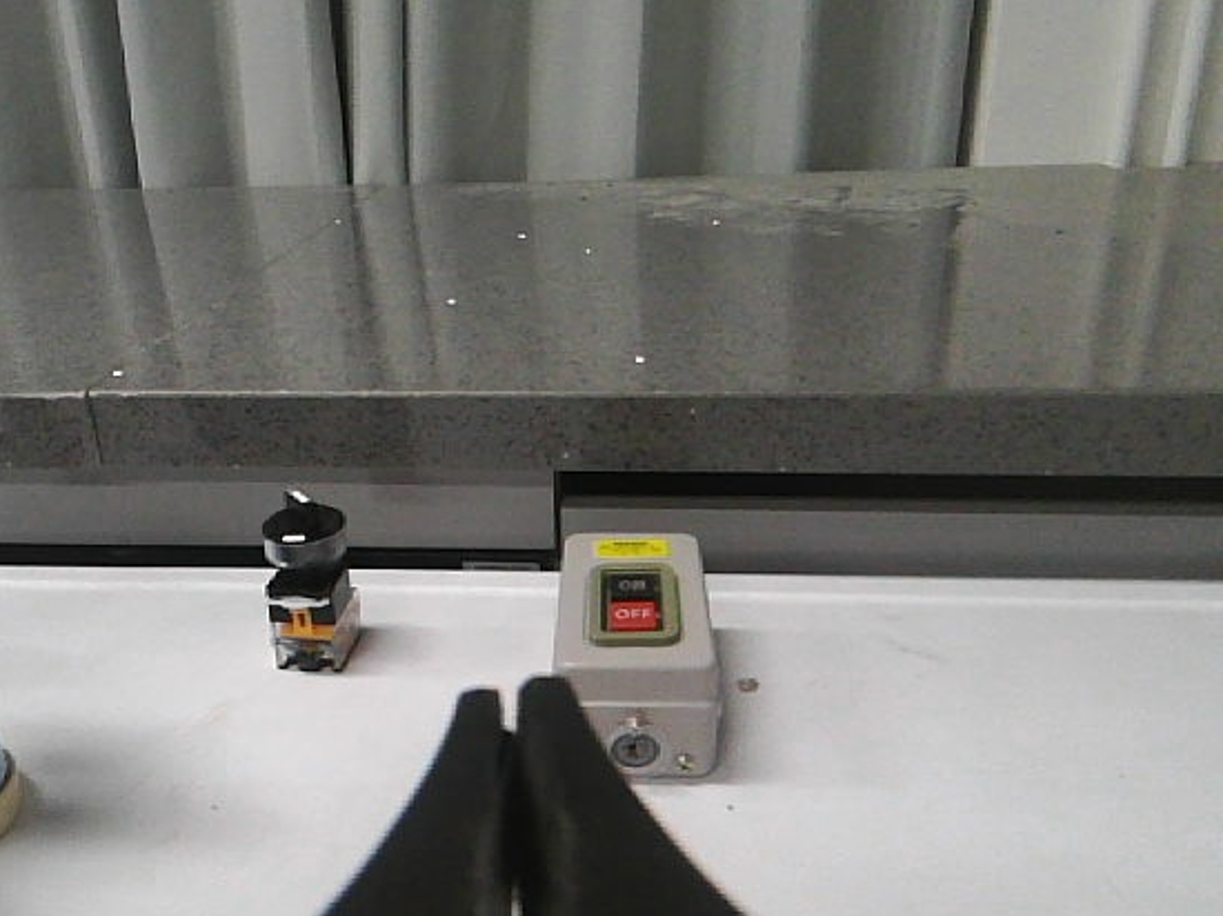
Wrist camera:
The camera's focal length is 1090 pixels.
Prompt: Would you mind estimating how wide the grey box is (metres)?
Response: approximately 0.056 m

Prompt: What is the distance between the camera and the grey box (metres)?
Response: approximately 0.379 m

